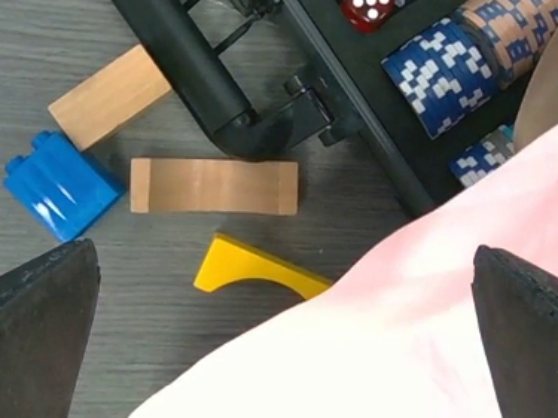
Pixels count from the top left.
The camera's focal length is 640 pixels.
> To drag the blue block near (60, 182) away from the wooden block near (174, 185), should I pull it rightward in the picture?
No.
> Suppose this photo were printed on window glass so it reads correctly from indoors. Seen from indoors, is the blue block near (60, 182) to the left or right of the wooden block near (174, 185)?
Left.
